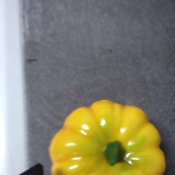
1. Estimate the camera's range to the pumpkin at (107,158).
14 cm
